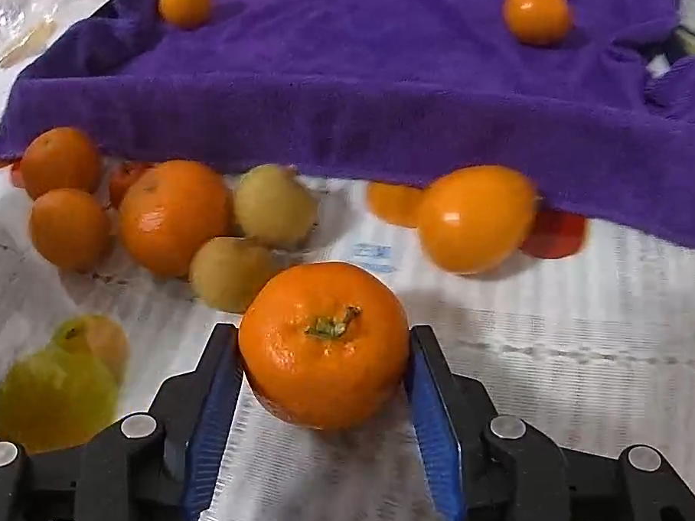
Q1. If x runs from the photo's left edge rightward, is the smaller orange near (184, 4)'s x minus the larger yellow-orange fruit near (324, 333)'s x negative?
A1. yes

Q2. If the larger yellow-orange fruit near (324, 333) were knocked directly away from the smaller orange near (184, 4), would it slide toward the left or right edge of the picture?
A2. right

